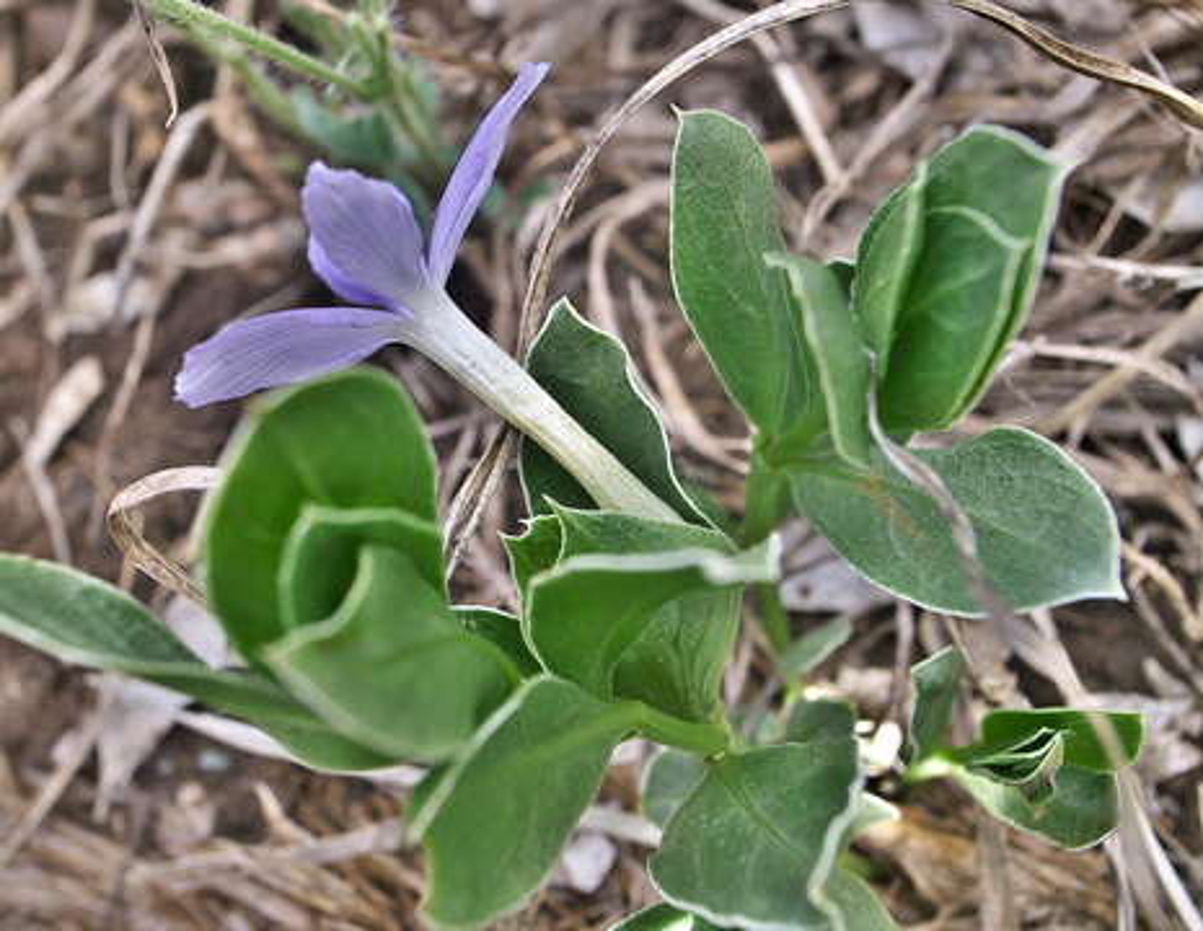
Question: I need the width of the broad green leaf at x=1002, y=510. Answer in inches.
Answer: 0.5 inches.

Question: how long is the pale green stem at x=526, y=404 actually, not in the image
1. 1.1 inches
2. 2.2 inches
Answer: 1

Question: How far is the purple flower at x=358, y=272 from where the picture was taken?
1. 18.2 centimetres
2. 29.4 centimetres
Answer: 1

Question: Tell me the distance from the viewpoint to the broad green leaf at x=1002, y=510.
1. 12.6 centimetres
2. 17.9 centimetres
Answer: 2

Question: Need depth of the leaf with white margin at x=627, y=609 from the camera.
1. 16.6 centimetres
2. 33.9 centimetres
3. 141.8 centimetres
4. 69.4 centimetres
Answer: 1

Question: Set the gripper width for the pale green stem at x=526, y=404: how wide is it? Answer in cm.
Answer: 0.4 centimetres.

